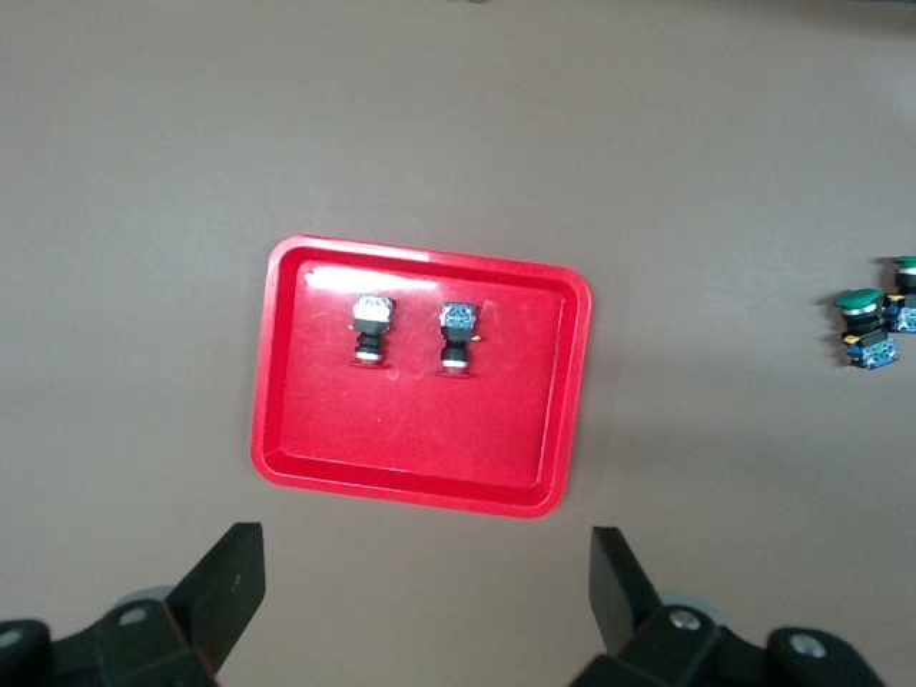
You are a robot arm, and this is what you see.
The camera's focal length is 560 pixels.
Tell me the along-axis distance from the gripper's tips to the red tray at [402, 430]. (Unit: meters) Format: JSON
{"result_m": 0.440}
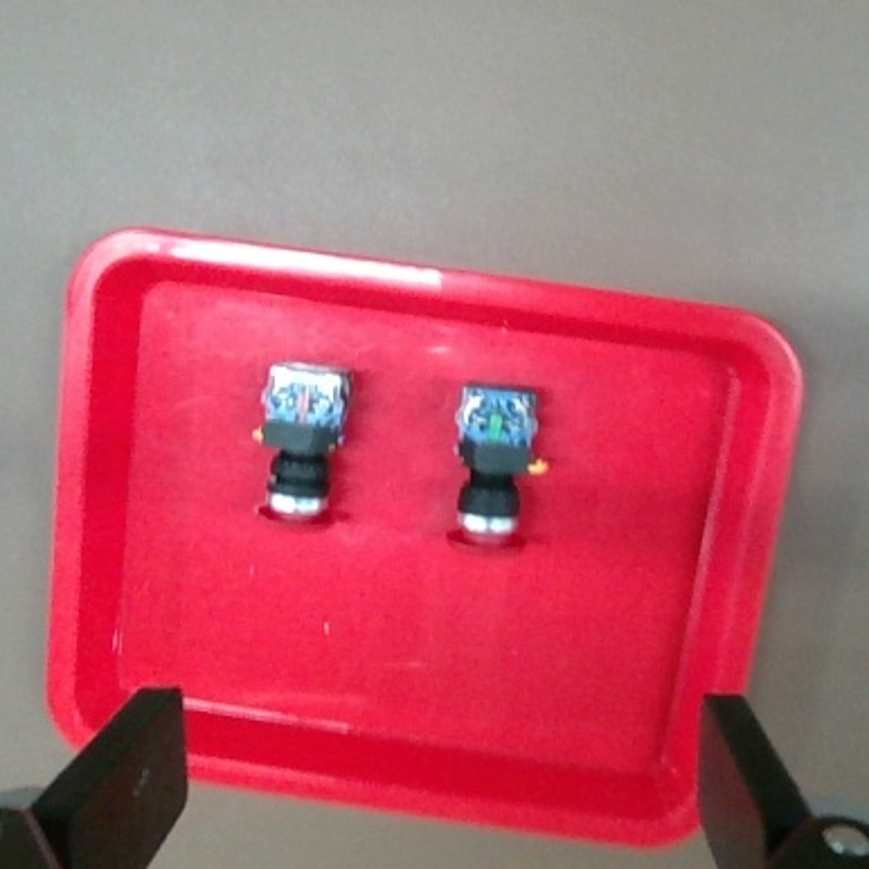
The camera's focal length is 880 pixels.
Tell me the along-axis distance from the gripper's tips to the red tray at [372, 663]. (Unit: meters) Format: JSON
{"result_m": 0.274}
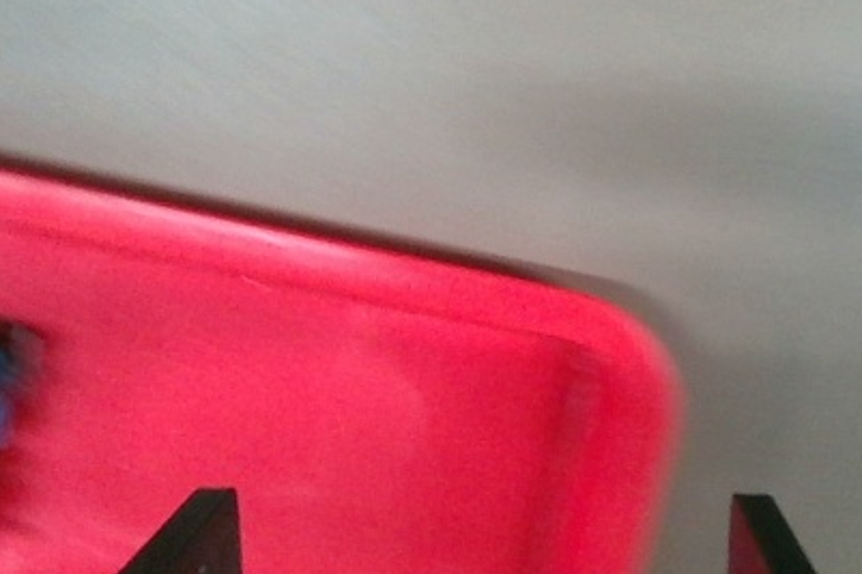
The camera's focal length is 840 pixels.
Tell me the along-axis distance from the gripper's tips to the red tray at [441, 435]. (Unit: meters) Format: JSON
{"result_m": 0.113}
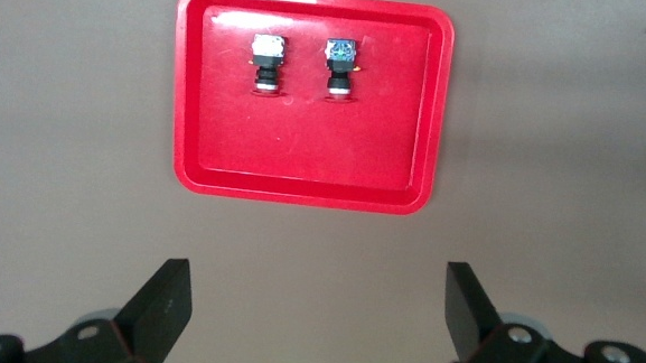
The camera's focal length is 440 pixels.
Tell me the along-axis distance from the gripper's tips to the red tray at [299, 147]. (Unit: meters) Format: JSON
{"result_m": 0.416}
